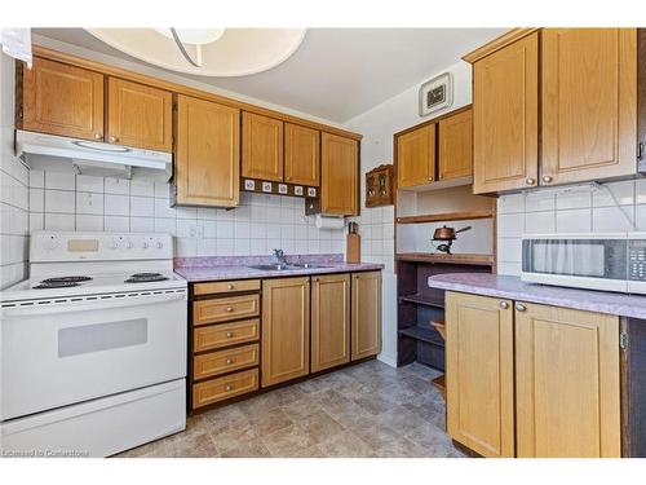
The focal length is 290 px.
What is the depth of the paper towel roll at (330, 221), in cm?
288.7
